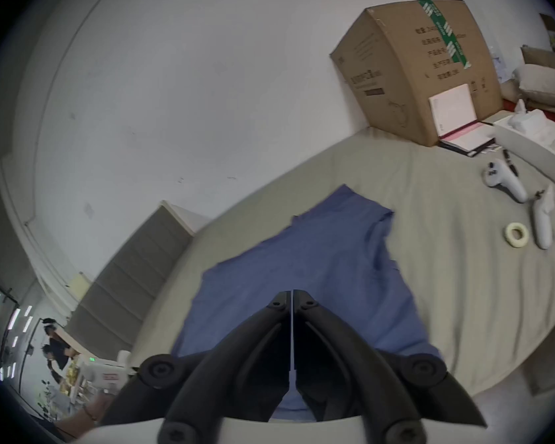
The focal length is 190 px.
Depth-wise, of point column 392, row 316 and point column 257, row 327, the nearer is point column 257, row 327.
Depth-wise, of point column 403, row 126 and point column 234, row 192, the nearer is point column 403, row 126.
The segment joining point column 254, row 108 and point column 403, row 126 has a length of 80.5cm.
Point column 254, row 108 appears at a camera distance of 96.5cm.
Point column 152, row 244 is at a depth of 106.5cm.
The camera sees point column 300, row 175 at a depth of 95.0cm.
